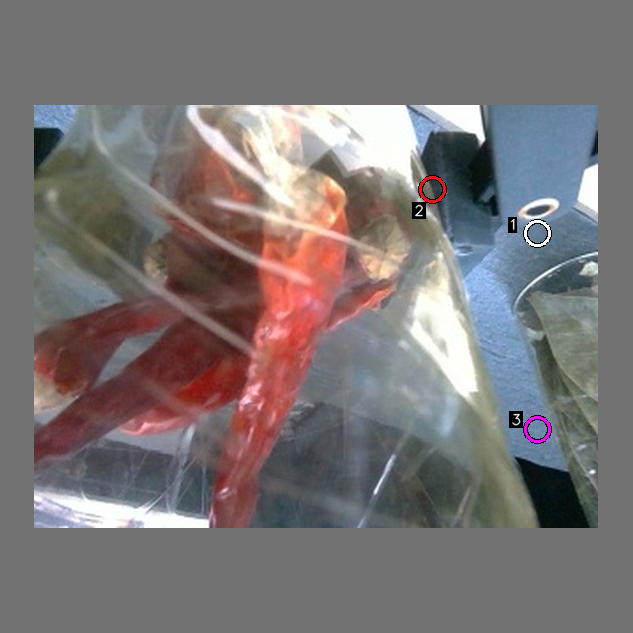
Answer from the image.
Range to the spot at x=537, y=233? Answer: Its depth is about 17.0 cm.
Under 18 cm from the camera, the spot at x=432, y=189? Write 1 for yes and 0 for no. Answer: 1
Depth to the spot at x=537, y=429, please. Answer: It's about 32.3 cm away.
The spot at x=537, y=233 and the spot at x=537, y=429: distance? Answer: I'd say 21.8 cm.
